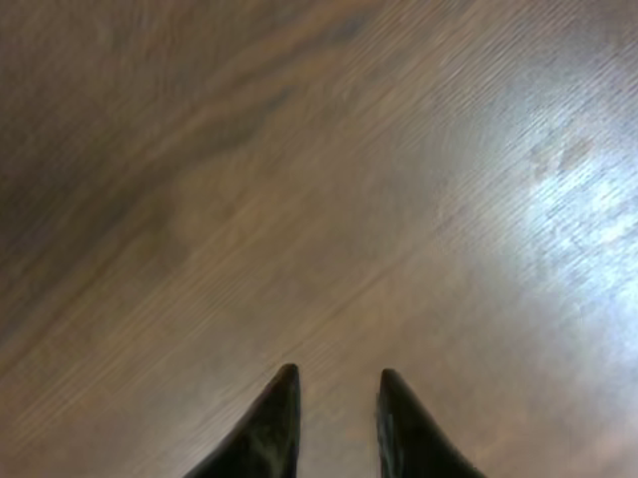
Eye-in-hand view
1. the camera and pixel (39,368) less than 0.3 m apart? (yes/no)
yes
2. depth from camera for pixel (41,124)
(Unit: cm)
14.9 cm
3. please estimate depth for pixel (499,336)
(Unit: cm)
18.7 cm
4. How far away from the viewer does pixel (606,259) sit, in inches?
6.9 in
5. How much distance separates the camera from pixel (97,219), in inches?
6.3 in
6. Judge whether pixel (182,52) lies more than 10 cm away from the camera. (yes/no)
yes
